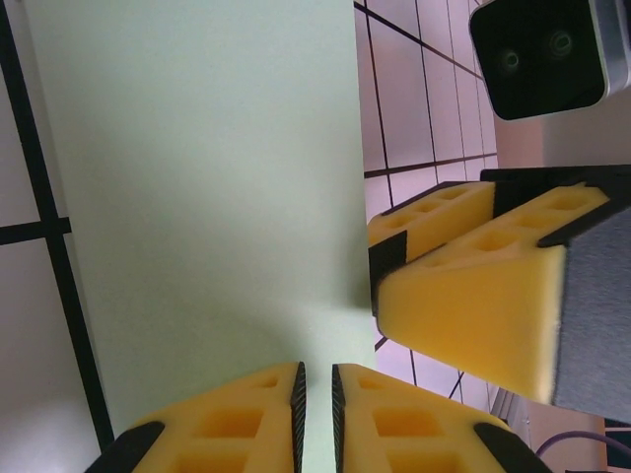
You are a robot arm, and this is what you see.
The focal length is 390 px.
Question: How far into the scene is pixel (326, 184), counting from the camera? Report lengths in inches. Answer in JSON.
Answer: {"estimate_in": 3.9}

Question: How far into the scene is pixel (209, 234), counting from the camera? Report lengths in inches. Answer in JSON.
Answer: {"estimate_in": 3.7}

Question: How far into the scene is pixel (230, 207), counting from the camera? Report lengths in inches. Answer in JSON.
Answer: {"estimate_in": 3.7}

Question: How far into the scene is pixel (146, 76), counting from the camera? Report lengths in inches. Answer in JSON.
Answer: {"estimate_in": 3.6}

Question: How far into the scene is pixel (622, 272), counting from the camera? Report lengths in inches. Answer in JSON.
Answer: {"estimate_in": 3.3}

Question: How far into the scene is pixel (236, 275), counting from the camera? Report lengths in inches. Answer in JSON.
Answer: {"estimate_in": 3.8}

